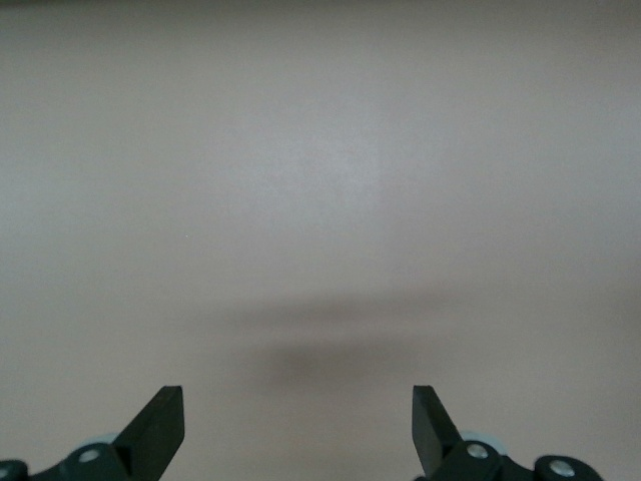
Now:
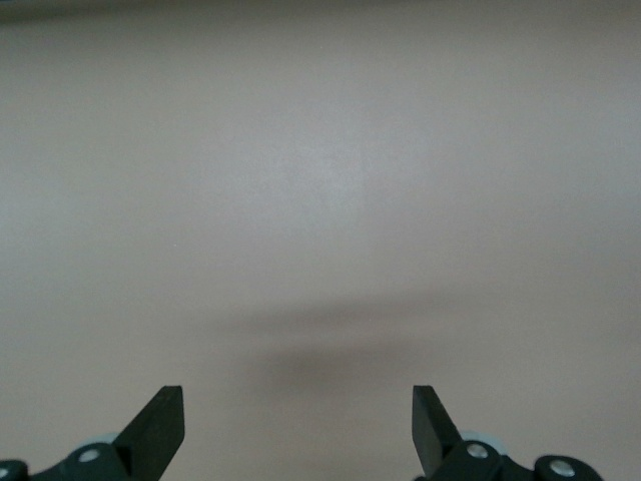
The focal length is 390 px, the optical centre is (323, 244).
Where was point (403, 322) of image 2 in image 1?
[415, 320]
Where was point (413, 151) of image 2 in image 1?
[431, 148]
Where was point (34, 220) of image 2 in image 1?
[45, 207]
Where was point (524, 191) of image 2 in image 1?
[542, 192]
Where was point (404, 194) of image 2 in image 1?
[420, 191]
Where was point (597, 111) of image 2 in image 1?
[619, 113]
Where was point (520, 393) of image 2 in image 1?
[530, 395]
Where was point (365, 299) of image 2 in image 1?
[377, 296]
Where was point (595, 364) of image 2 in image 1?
[607, 368]
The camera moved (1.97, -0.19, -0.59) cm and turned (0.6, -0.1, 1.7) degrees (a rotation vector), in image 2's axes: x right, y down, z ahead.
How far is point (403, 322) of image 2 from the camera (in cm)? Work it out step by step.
Match in image 1: (415, 320)
Lens distortion: small
With the camera's turn undone = (415, 320) rotated by (-0.6, 0.1, -1.7) degrees = (418, 321)
Parallax in x = 418 − 403 = 15 px
Pixels from centre = 418 − 323 = 95 px
Depth = (focal length × move right − pixels from centre × move ahead) / parallax = (390 × 1.97 − 95 × (-0.59)) / 15 = (768.3 − (-56.05)) / 15 = 824.35 / 15 = 55.0 cm
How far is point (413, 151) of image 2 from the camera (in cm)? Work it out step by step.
Match in image 1: (431, 148)
Lens distortion: small
With the camera's turn undone = (431, 148) rotated by (-0.6, 0.1, -1.7) degrees = (429, 149)
Parallax in x = 429 − 413 = 16 px
Pixels from centre = 429 − 323 = 106 px
Depth = (focal length × move right − pixels from centre × move ahead) / parallax = (390 × 1.97 − 106 × (-0.59)) / 16 = (768.3 − (-62.54)) / 16 = 830.84 / 16 = 51.9 cm
